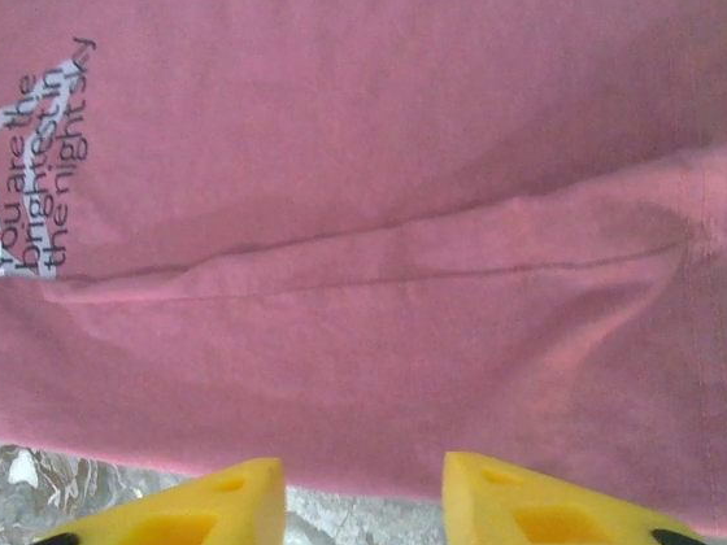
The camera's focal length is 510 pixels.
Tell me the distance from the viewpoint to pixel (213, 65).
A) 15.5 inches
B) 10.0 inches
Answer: B
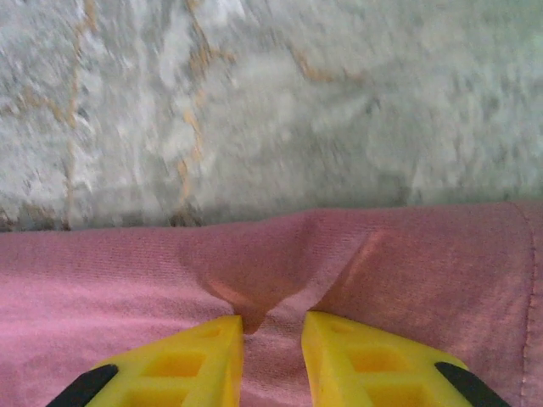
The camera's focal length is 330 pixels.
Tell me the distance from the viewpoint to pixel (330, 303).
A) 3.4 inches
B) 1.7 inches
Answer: A
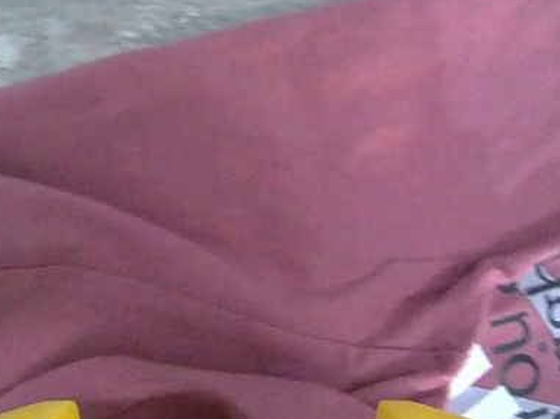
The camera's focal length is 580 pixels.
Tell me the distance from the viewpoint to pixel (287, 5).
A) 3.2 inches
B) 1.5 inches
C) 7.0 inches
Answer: C
